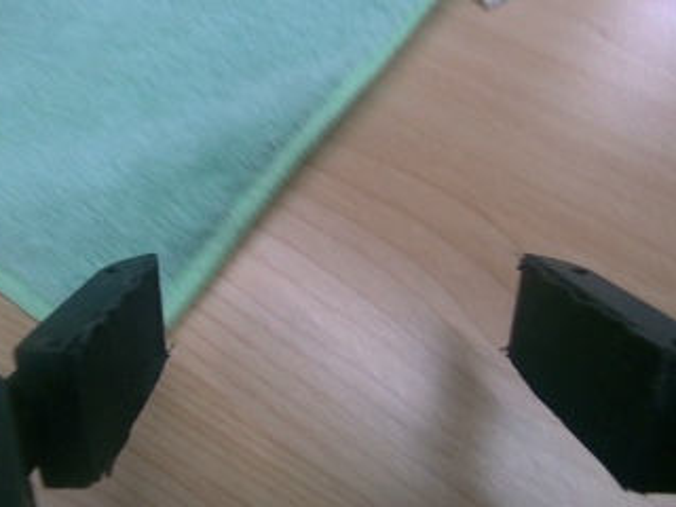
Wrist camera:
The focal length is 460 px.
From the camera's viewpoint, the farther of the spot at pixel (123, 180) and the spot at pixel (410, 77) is the spot at pixel (410, 77).
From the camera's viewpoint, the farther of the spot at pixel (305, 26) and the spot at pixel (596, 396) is the spot at pixel (305, 26).
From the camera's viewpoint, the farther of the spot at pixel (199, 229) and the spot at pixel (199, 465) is the spot at pixel (199, 229).
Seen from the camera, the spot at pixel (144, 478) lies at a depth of 0.105 metres.
